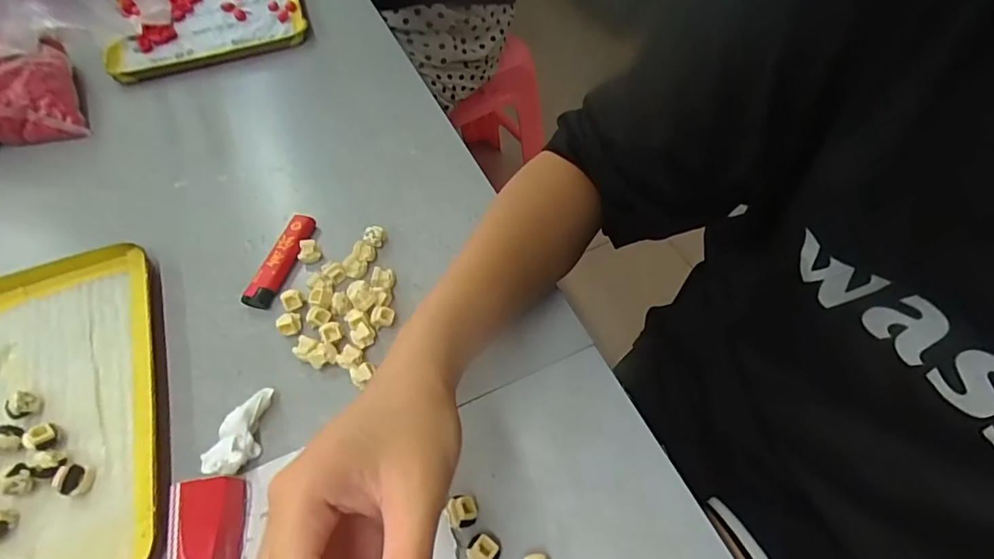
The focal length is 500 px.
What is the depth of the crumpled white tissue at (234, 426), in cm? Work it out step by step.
Edges: (273, 388), (217, 475)
Actual span: about 6.0 cm
Apparent span = sqrt((273 - 217)^2 + (475 - 388)^2) = 103 px
Distance from the camera = focal length * actual span / apparent span = 500 * 6.0 / 103 = 29.1 cm
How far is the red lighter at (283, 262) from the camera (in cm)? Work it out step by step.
Edges: (310, 216), (252, 307)
Actual span: about 7.8 cm
Apparent span = sqrt((310 - 252)^2 + (307 - 216)^2) = 108 px
Distance from the camera = focal length * actual span / apparent span = 500 * 7.8 / 108 = 36.1 cm
